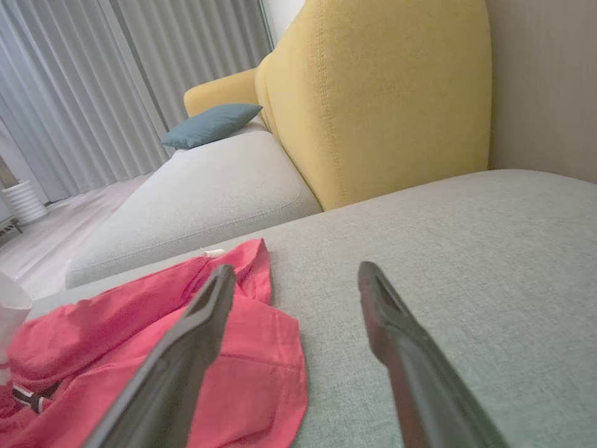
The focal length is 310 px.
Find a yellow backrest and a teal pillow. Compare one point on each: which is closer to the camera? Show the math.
Yellow backrest: at (373, 76), depth ≈ 45.9 cm
Teal pillow: at (212, 125), depth ≈ 158.4 cm
Compare the depths: 45.9 < 158.4
Answer: yellow backrest
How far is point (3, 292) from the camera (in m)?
0.208
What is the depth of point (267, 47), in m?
3.200
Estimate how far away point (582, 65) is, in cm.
36.9
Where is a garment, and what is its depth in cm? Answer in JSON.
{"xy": [80, 349], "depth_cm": 22.6}
